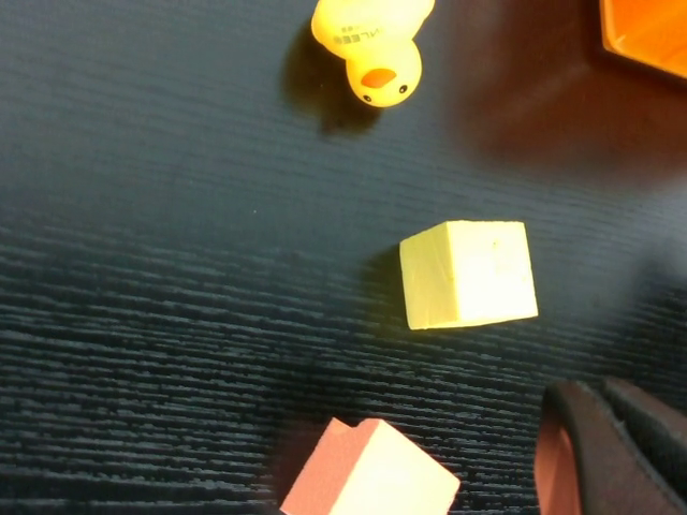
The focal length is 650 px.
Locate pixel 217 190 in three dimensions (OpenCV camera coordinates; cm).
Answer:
(-4.6, -2.9, 24.2)

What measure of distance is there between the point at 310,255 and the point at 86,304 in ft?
0.273

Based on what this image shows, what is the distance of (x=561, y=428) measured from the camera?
0.324 feet

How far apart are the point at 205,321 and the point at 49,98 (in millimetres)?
93

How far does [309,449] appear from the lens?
235 millimetres

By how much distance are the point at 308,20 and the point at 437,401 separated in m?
0.169

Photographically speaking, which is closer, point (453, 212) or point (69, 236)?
point (69, 236)

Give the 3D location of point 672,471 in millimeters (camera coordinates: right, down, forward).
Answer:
(44, 27, 85)

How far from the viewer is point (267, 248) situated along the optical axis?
9.66 inches

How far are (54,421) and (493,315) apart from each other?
5.96 inches

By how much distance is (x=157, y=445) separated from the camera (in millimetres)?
213

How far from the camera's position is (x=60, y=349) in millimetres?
207

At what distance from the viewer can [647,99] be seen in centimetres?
36.9

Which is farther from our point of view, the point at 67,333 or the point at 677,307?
the point at 677,307

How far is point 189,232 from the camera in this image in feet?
0.766

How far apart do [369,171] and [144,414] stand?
0.132 meters

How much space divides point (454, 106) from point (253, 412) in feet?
0.555

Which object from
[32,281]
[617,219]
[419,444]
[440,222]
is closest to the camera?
[32,281]

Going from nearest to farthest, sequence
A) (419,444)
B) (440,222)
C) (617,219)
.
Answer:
(419,444)
(440,222)
(617,219)

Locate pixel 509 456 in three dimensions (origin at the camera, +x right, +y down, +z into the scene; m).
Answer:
(0.071, 0.080, 0.273)

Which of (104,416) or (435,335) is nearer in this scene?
(104,416)

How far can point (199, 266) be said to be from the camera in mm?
232

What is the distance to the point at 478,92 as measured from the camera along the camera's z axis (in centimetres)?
31.2
